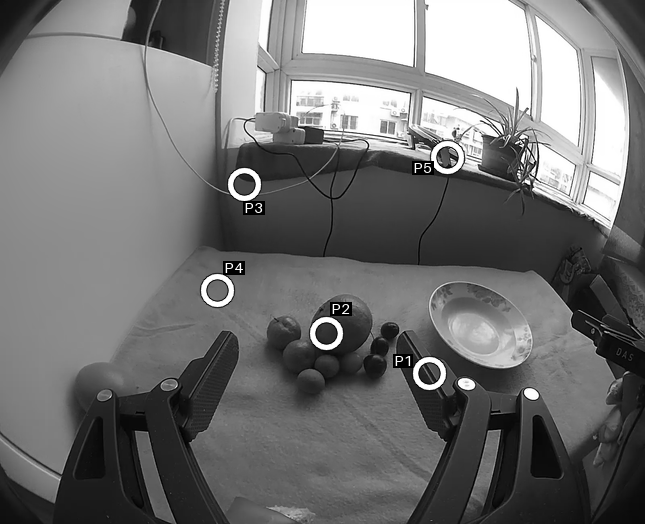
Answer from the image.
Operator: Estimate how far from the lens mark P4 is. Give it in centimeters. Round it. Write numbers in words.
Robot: thirty-seven centimetres
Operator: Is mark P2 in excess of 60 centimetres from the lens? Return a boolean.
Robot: false
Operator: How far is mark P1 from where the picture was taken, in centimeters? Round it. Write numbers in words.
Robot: eight centimetres
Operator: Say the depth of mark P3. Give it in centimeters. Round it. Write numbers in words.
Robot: fifty-four centimetres
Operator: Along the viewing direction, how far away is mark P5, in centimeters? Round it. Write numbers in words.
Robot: forty-nine centimetres
